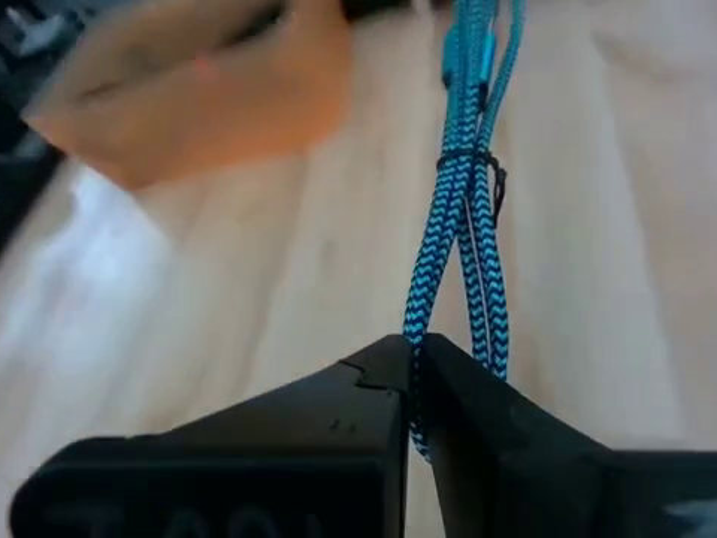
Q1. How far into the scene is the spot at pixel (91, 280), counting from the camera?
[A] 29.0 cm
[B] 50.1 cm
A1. A

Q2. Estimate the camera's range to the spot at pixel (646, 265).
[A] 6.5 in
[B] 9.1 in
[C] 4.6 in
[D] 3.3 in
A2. A

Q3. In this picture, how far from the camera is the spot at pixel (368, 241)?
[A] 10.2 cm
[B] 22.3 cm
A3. B

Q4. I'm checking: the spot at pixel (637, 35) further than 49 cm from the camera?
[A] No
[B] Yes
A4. A

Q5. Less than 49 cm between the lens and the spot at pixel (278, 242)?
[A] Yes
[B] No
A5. A

